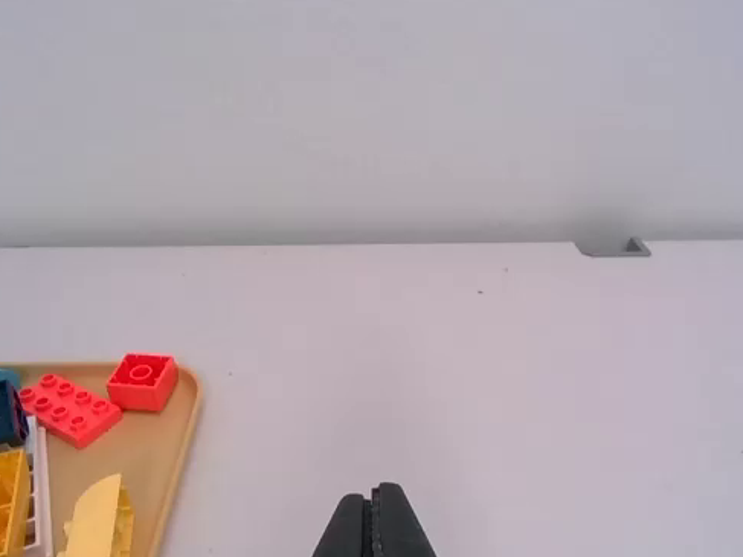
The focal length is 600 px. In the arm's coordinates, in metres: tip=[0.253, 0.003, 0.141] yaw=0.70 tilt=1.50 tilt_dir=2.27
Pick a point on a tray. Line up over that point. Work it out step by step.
Tray: at (159, 469)
Spot straight below the gripper: below the image
Offset right in the image: about -0.118 m
Offset up in the image: about 0.177 m
Image right, in the arm's axes = (cos(yaw), sin(yaw)) = (cos(0.70), sin(0.70)) = (0.765, 0.644)
Image up, in the arm's axes = (-sin(yaw), cos(yaw)) = (-0.644, 0.765)
Move = offset right * image right + offset up * image up = -0.118 * (0.765, 0.644) + 0.177 * (-0.644, 0.765) = (-0.204, 0.059) m
Goal = tip + move = (0.253, 0.003) + (-0.204, 0.059) = (0.049, 0.062) m
Distance to move = sqrt((-0.204)^2 + 0.059^2) = 0.212 m
Lined up before the move (within 0.02 m)? 0.212 >= 0.02, so no
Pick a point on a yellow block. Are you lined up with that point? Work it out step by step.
Yellow block: at (98, 544)
Spot straight below the gripper: below the image
Offset right in the image: about -0.120 m
Offset up in the image: about 0.108 m
Image right, in the arm's axes = (cos(yaw), sin(yaw)) = (cos(0.70), sin(0.70)) = (0.765, 0.644)
Image up, in the arm's axes = (-sin(yaw), cos(yaw)) = (-0.644, 0.765)
Move = offset right * image right + offset up * image up = -0.120 * (0.765, 0.644) + 0.108 * (-0.644, 0.765) = (-0.161, 0.005) m
Goal = tip + move = (0.253, 0.003) + (-0.161, 0.005) = (0.092, 0.008) m
Distance to move = sqrt((-0.161)^2 + 0.005^2) = 0.161 m
Lined up (within 0.02 m)? 0.161 >= 0.02, so no
